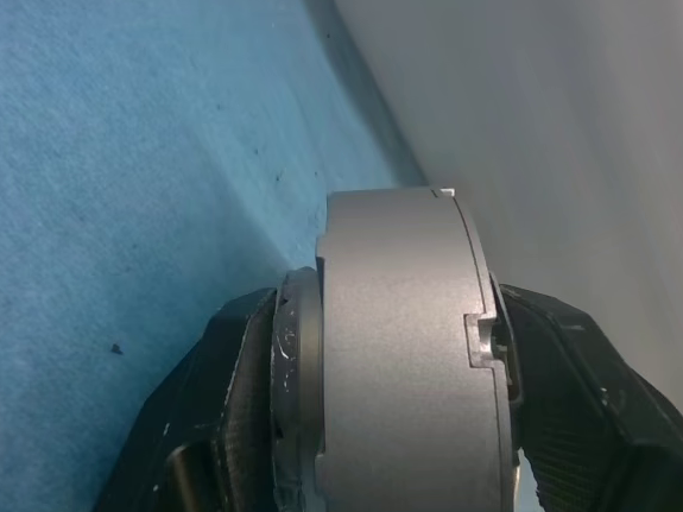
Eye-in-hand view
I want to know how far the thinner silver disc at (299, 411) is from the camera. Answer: About 7.8cm.
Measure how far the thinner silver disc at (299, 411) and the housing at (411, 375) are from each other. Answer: About 2.1cm.
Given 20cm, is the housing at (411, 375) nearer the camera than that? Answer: Yes.
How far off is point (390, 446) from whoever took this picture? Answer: About 6.7cm.
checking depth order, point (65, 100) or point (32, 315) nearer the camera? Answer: Point (32, 315).
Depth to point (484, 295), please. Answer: About 7.7cm.
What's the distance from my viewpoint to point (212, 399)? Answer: About 6.6cm.
